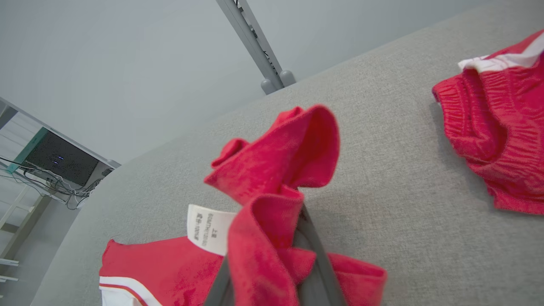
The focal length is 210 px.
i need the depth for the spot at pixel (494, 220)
13 cm
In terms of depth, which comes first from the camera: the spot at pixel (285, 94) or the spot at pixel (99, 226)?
The spot at pixel (285, 94)
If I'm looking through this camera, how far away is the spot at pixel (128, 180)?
48 cm
